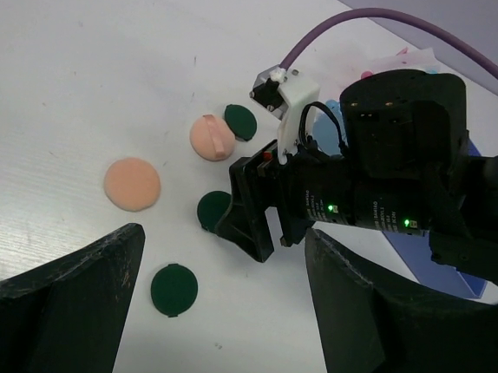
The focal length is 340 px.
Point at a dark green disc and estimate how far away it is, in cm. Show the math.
Pixel: (213, 204)
Edges: (201, 226), (220, 192)
Apparent size = sqrt((220 - 201)^2 + (226 - 192)^2) = 39 px
Real size: about 4.8 cm
Depth = focal length * real size / apparent size = 340 * 4.8 / 39 = 41.8 cm
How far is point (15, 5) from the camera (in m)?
0.37
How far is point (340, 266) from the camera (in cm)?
9.8
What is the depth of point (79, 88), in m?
0.38
